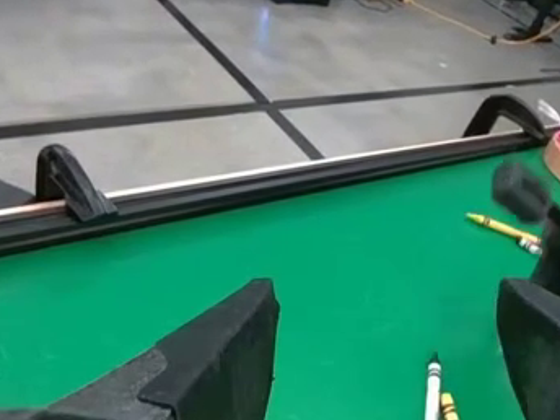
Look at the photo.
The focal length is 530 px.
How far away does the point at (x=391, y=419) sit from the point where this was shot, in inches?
about 11.7 in
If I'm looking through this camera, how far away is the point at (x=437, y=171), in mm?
about 524 mm
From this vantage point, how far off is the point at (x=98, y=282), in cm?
about 31.6 cm
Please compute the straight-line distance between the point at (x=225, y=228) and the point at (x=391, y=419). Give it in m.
about 0.170 m
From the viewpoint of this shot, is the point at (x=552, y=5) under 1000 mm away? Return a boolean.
false
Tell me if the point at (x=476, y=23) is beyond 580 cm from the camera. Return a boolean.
false
